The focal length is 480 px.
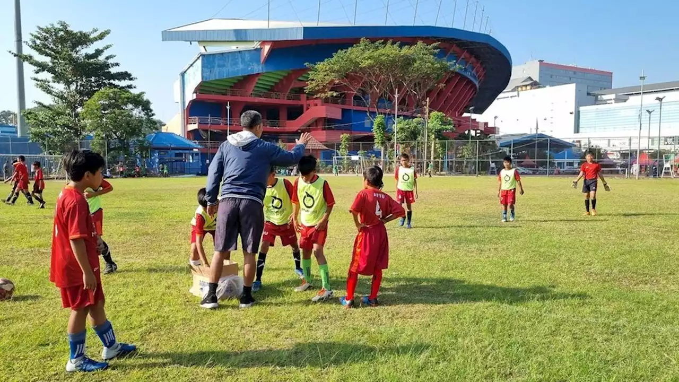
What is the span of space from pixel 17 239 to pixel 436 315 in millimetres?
8310

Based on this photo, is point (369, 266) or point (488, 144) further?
point (488, 144)

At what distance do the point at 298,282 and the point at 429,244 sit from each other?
3.39 meters

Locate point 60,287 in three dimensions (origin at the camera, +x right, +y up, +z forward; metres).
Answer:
(-1.96, -0.67, 3.34)

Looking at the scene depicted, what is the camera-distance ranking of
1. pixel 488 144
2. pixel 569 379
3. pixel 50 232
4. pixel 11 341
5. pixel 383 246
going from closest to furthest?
pixel 569 379
pixel 11 341
pixel 383 246
pixel 50 232
pixel 488 144

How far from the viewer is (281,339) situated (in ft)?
13.3

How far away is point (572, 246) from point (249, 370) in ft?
21.5

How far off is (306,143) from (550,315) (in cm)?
298

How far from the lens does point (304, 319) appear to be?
4.55 m

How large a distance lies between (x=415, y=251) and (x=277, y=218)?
3076mm

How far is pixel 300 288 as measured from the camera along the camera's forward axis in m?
5.54

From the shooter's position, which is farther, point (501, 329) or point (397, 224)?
point (397, 224)

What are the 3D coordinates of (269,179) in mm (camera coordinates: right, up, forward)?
(-833, 143, 5688)

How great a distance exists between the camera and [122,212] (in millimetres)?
13617

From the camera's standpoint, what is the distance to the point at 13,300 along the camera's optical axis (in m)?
5.13

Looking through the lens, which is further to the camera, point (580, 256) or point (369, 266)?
point (580, 256)

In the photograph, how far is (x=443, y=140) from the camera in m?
44.4

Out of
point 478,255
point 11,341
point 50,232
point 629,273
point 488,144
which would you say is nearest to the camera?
point 11,341

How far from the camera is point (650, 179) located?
113ft

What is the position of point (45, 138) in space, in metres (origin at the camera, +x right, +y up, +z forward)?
(-27.65, 4.96, 44.78)

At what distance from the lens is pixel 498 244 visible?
8.43 m

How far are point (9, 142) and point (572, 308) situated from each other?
5241 cm

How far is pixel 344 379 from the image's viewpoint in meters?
3.32
